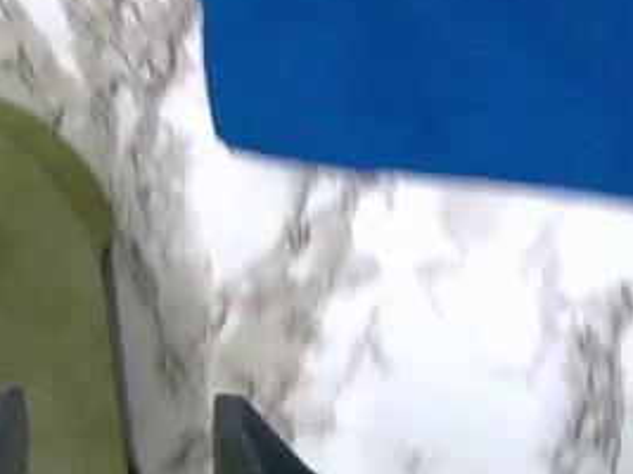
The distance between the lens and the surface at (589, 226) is 28.6 cm.
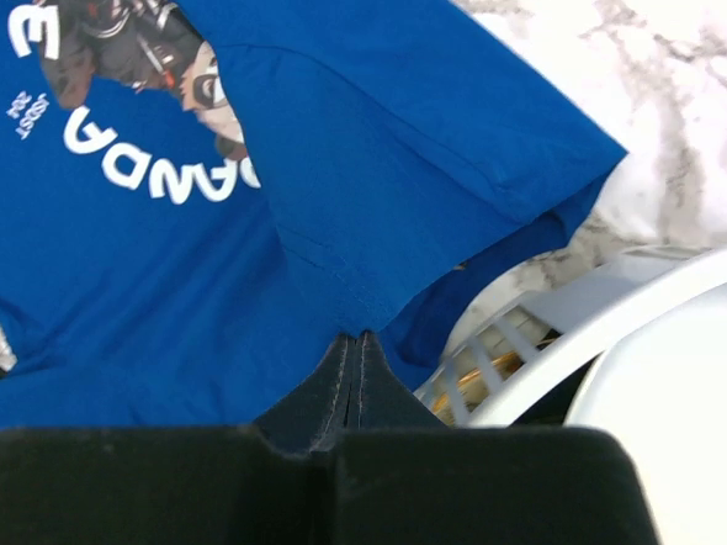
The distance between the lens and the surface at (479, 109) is 29.4 cm.
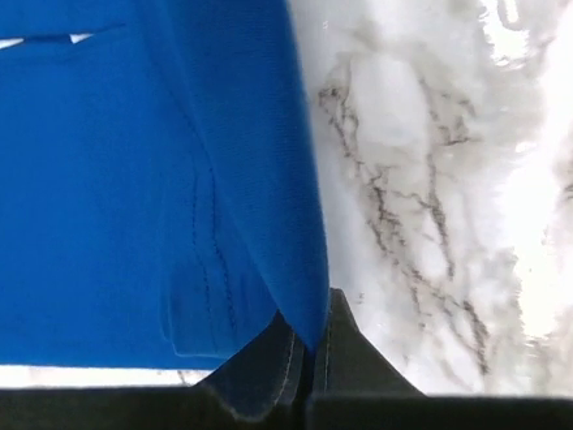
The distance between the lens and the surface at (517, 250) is 18.3 cm.
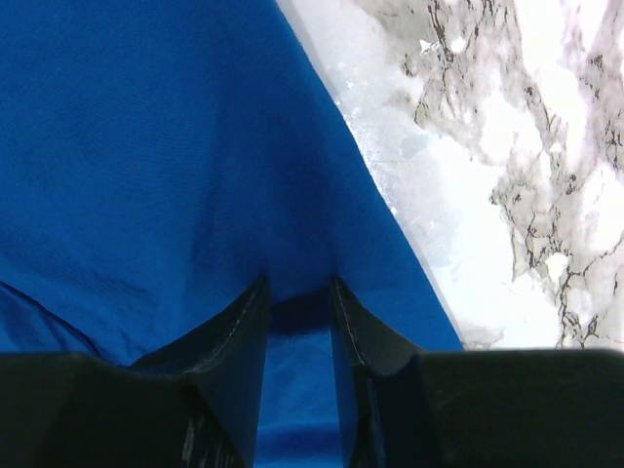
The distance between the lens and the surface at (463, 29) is 11.2 cm.
